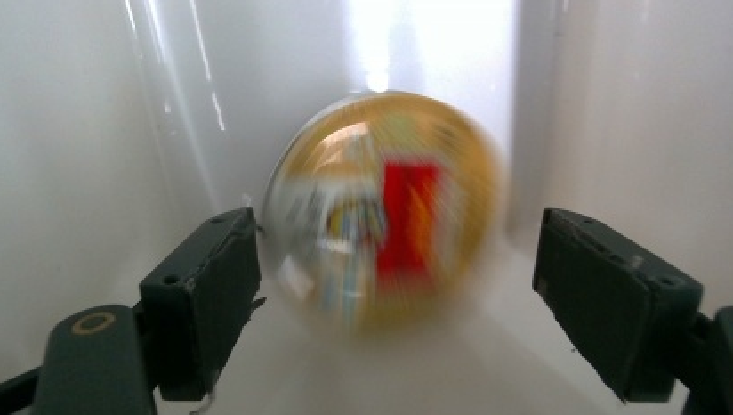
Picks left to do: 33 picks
[request] Which is more close to camera, the point at (x=532, y=246) or the point at (x=269, y=148)?
[reply] It's the point at (x=269, y=148).
[request] does the camera sit more than 50mm from the spot seen at (x=381, y=205)
Write 1 for yes and 0 for no.
[reply] 1
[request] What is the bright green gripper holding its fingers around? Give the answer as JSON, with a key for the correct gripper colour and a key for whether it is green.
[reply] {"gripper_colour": "black", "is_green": false}
[request] At what distance from the camera does the point at (x=177, y=243) appear?
[reply] Roughly 149mm.
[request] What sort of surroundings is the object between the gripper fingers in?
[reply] It is in a plain white space with smooth, shiny walls, like the inside of a bin or container.
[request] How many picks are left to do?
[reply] 33 picks left
[request] So which is further, the point at (x=598, y=170) or the point at (x=96, y=75)?
[reply] I think the point at (x=598, y=170).
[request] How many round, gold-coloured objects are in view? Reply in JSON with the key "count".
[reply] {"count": 1}
